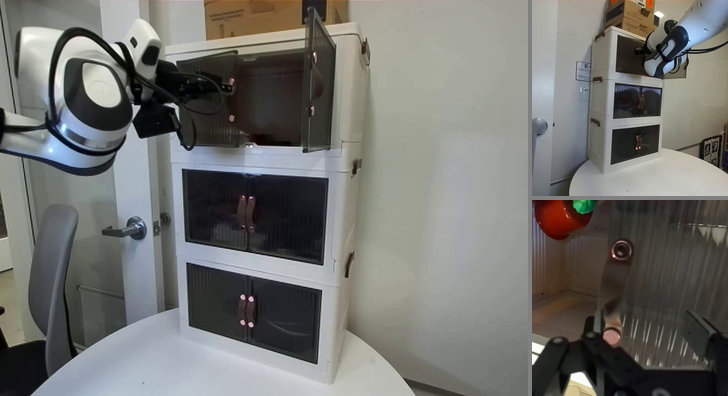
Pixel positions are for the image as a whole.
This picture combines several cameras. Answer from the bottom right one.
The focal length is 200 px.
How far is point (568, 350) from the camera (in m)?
0.11
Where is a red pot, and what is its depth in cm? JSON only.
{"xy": [559, 219], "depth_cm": 37.9}
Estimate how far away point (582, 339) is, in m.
0.12
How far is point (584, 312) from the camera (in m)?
0.46
